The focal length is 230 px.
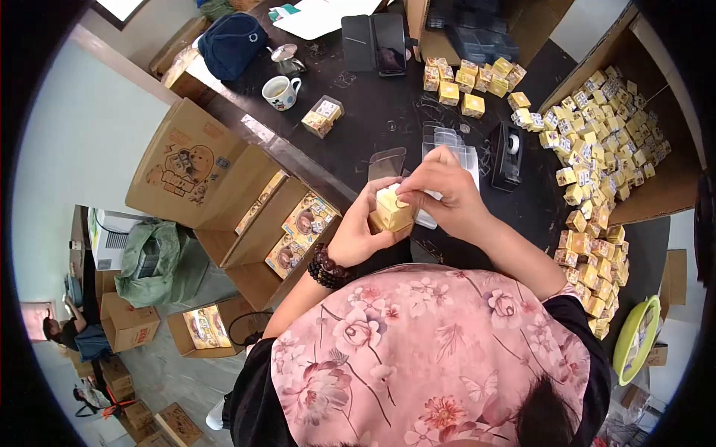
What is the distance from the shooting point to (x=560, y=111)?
1.312ft

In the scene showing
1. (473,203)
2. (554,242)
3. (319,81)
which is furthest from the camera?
(319,81)

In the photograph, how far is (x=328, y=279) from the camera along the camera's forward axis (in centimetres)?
31.2

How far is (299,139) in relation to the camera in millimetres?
510

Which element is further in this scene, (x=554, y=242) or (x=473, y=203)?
(x=554, y=242)

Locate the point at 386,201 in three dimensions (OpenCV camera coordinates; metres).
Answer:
(0.030, -0.035, 0.300)

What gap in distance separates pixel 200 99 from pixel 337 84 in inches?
65.91

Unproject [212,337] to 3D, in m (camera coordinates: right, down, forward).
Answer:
(-0.733, 0.532, 0.838)

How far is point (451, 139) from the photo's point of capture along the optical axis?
44.6 cm

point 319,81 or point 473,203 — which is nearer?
point 473,203

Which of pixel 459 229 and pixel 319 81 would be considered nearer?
pixel 459 229

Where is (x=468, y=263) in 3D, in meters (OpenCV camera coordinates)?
(0.299, 0.100, 0.603)

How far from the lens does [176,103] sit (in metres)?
0.594

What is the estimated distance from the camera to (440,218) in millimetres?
246

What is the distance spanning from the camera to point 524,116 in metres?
0.415

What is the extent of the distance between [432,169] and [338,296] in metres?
0.181

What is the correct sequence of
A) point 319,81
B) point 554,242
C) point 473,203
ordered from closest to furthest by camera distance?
1. point 473,203
2. point 554,242
3. point 319,81

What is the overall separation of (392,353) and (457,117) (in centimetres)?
52.3

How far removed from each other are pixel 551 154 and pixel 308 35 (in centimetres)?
77.5

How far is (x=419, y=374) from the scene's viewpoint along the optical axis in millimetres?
177

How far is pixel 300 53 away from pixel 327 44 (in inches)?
3.50

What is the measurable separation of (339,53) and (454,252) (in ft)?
2.197

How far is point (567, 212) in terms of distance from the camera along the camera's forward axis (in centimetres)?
42.9
